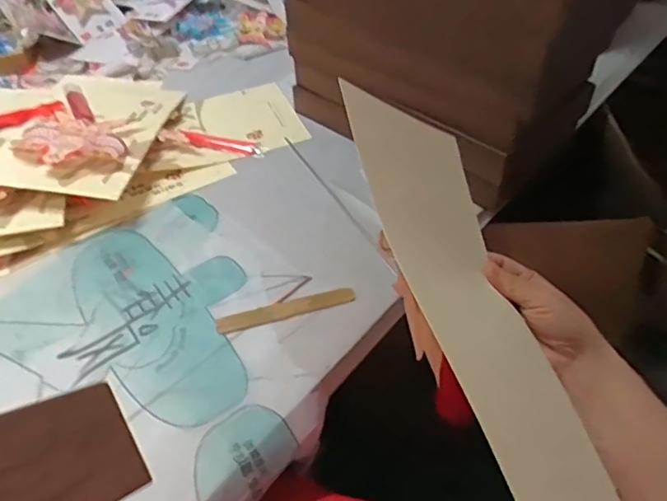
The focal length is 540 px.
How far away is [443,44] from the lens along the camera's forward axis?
586 mm

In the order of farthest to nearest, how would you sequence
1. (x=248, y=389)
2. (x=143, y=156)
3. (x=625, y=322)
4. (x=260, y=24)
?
(x=625, y=322)
(x=260, y=24)
(x=143, y=156)
(x=248, y=389)

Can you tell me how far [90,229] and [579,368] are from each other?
0.565m

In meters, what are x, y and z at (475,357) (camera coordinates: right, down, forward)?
(0.116, 0.087, 0.444)

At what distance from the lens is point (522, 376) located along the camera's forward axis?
0.431m

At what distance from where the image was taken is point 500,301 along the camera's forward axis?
43.8cm

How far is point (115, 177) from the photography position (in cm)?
67.3

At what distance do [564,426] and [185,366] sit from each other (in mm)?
344

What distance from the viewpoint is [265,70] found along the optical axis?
0.893m

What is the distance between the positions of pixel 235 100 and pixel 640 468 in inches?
28.27

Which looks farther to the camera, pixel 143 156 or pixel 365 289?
pixel 143 156

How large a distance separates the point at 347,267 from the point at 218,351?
162 millimetres

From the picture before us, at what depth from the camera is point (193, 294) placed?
1.953 ft

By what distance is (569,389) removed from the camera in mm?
423

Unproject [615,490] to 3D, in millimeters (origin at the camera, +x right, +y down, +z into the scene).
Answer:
(208, 177, 401)

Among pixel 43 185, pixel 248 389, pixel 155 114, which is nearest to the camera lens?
pixel 248 389

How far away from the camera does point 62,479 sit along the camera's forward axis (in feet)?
0.596

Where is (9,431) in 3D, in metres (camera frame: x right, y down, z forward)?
(-0.105, 0.059, 0.176)

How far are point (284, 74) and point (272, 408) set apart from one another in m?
0.570

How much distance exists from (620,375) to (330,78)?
0.512m

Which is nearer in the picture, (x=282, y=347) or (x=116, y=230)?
(x=282, y=347)

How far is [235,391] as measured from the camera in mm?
510

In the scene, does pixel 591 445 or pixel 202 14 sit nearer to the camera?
pixel 591 445
